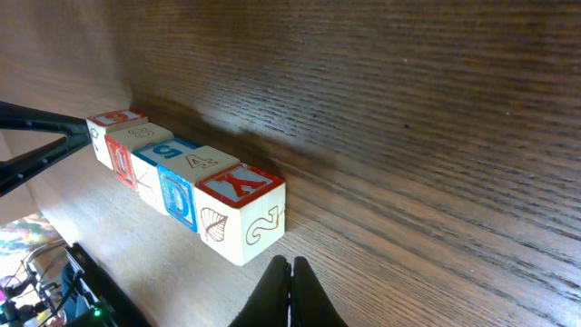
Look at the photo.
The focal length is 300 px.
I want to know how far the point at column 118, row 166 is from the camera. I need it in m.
0.177 meters
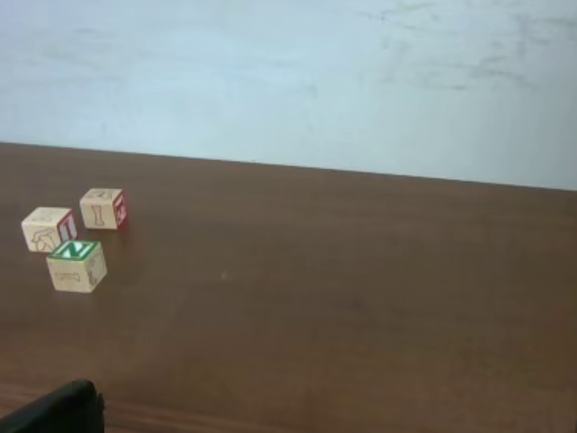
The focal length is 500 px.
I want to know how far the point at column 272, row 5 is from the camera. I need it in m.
0.555 meters
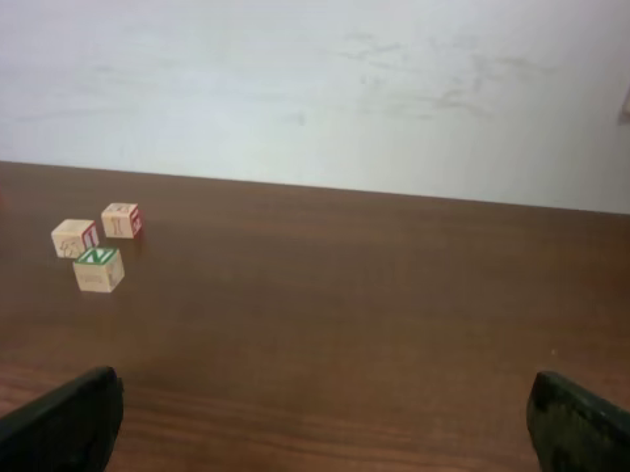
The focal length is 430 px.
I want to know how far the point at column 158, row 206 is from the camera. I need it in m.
0.552 meters
